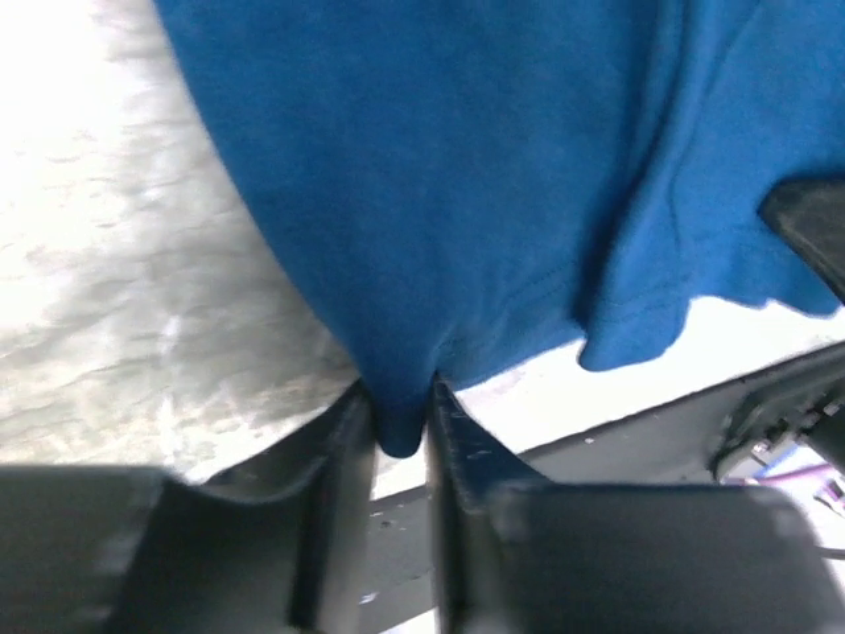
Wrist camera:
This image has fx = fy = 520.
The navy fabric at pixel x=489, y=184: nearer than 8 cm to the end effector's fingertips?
yes
